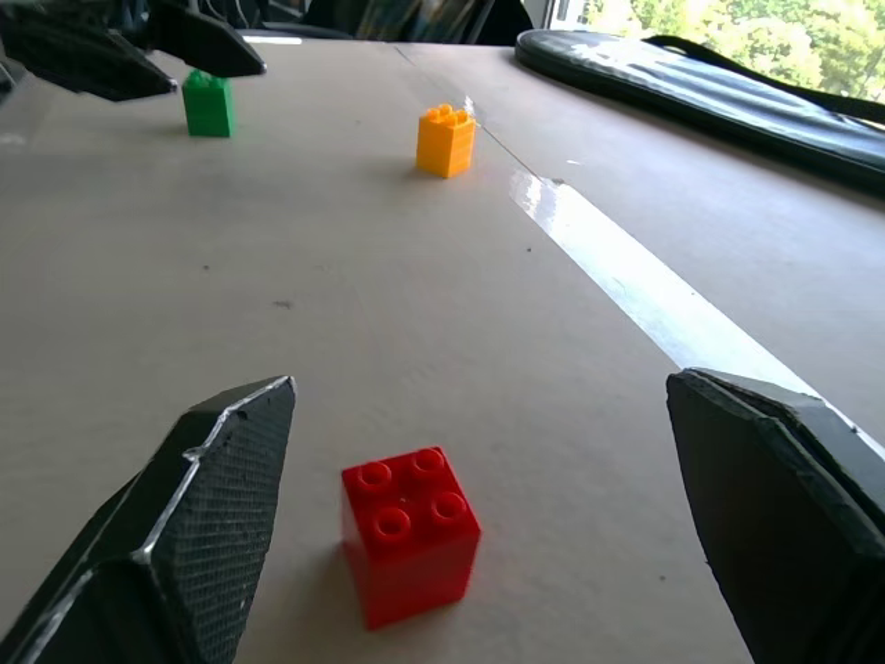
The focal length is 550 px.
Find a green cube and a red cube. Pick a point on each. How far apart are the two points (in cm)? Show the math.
Green cube: at (208, 93), depth ≈ 37.5 cm
Red cube: at (410, 524), depth ≈ 13.7 cm
Difference across the image ≈ 26.0 cm
Depth difference = 37.5 - 13.7 = 23.8 cm
Straight-line distance = sqrt(difference across the image^2 + depth difference^2) = sqrt(26.0^2 + 23.8^2) = 35.2 cm
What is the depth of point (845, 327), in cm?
29.2
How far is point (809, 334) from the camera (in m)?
0.28
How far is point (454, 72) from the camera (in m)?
0.59
